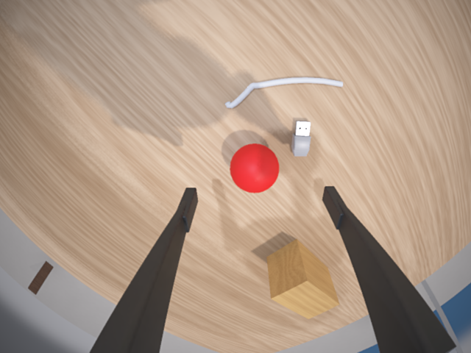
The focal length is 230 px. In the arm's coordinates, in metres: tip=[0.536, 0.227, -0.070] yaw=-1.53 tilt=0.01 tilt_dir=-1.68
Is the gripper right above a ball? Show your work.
Ball: pixel (254, 168)
Spot straight below the gripper: (259, 177)
Error right in the image ≈ -0.004 m
Error up in the image ≈ 0.007 m
Image right, in the arm's axes = (cos(yaw), sin(yaw)) = (cos(-1.53), sin(-1.53)) = (0.041, -0.999)
Image up, in the arm's axes = (-sin(yaw), cos(yaw)) = (0.999, 0.041)
Move = error right · image right + error up · image up = -0.004 · (0.041, -0.999) + 0.007 · (0.999, 0.041) = (0.007, 0.004) m
New position = tip + move = (0.536, 0.227) + (0.007, 0.004) = (0.543, 0.231) m
Length of the move = √(0.007² + 0.004²) = 0.008 m
Lined up (within 0.02 m)? 0.008 < 0.02, so yes
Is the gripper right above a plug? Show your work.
Plug: pixel (301, 138)
Spot straight below the gripper: (259, 177)
Error right in the image ≈ 0.037 m
Error up in the image ≈ 0.020 m
Image right, in the arm's axes = (cos(yaw), sin(yaw)) = (cos(-1.53), sin(-1.53)) = (0.041, -0.999)
Image up, in the arm's axes = (-sin(yaw), cos(yaw)) = (0.999, 0.041)
Move = error right · image right + error up · image up = 0.037 · (0.041, -0.999) + 0.020 · (0.999, 0.041) = (0.021, -0.036) m
New position = tip + move = (0.536, 0.227) + (0.021, -0.036) = (0.557, 0.191) m
Length of the move = √(0.021² + (-0.036)²) = 0.042 m
Lined up (within 0.02 m)? 0.042 ≥ 0.02, so no
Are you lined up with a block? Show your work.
Block: pixel (300, 281)
Spot straight below the gripper: (259, 177)
Error right in the image ≈ 0.043 m
Error up in the image ≈ -0.104 m
Image right, in the arm's axes = (cos(yaw), sin(yaw)) = (cos(-1.53), sin(-1.53)) = (0.041, -0.999)
Image up, in the arm's axes = (-sin(yaw), cos(yaw)) = (0.999, 0.041)
Move = error right · image right + error up · image up = 0.043 · (0.041, -0.999) + (-0.104) · (0.999, 0.041) = (-0.102, -0.047) m
New position = tip + move = (0.536, 0.227) + (-0.102, -0.047) = (0.434, 0.180) m
Length of the move = √((-0.102)² + (-0.047)²) = 0.112 m
Lined up (within 0.02 m)? 0.112 ≥ 0.02, so no
